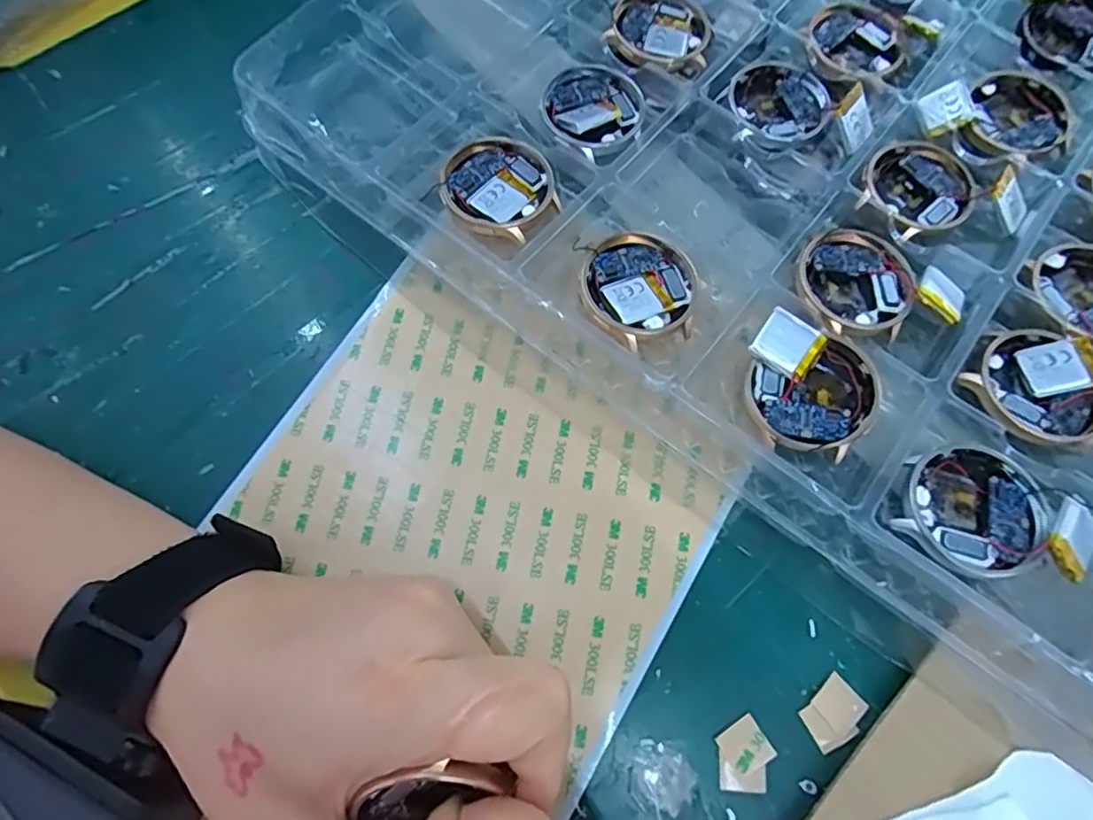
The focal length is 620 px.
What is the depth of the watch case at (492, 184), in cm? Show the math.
Edges: (449, 157), (526, 241)
Physical span ~ 4.6 cm
Span in the image = sqrt((526 - 449)**2 + (241 - 157)**2) = 114 px
Depth = focal length * physical span / span in the image = 620 * 4.6 / 114 = 25.0 cm
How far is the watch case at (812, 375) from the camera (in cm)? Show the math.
Edges: (749, 346), (878, 409)
Physical span ~ 5.0 cm
Span in the image = sqrt((878 - 749)**2 + (409 - 346)**2) = 144 px
Depth = focal length * physical span / span in the image = 620 * 5.0 / 144 = 21.5 cm
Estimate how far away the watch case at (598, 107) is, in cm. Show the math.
Edges: (551, 80), (634, 135)
Physical span ~ 4.2 cm
Span in the image = sqrt((634 - 551)**2 + (135 - 80)**2) = 100 px
Depth = focal length * physical span / span in the image = 620 * 4.2 / 100 = 26.0 cm
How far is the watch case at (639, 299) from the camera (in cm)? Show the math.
Edges: (636, 233), (636, 351)
Physical span ~ 4.5 cm
Span in the image = 351 - 233 = 118 px
Depth = focal length * physical span / span in the image = 620 * 4.5 / 118 = 23.6 cm
